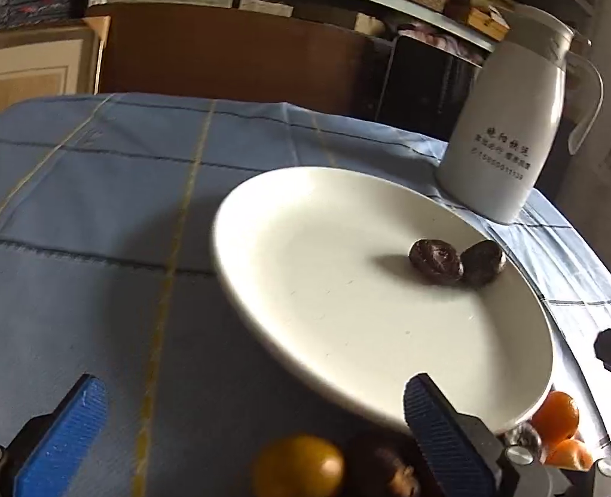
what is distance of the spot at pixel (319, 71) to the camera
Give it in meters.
1.067 meters
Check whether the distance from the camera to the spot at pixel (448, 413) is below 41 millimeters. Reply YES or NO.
NO
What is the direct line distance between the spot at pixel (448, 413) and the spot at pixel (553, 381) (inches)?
9.2 inches
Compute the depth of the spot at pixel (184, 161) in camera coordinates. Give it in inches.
13.8 inches
